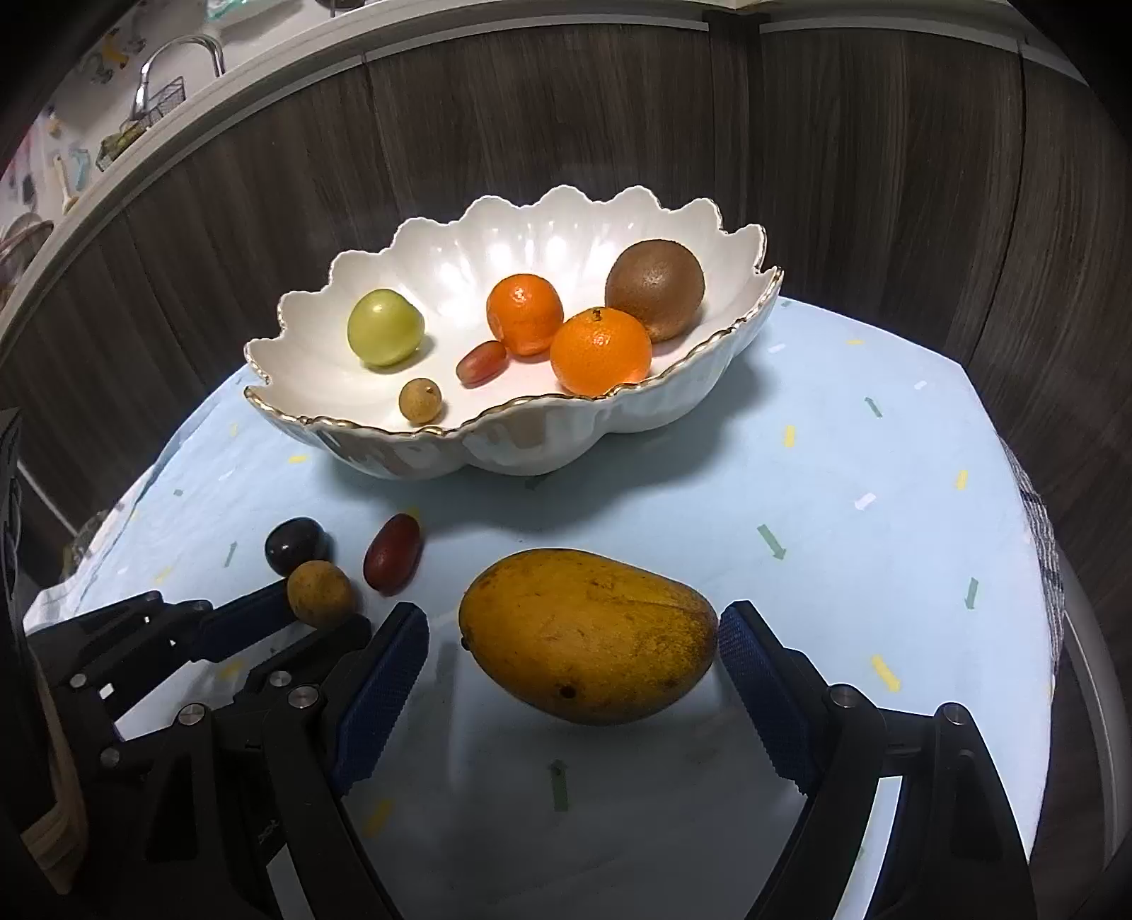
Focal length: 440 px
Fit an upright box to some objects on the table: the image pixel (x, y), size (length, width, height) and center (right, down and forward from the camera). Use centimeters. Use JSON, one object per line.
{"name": "yellow mango", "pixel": [580, 637], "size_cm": [6.8, 4.4, 3.3], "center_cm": [0.6, 5.2, 11.5]}

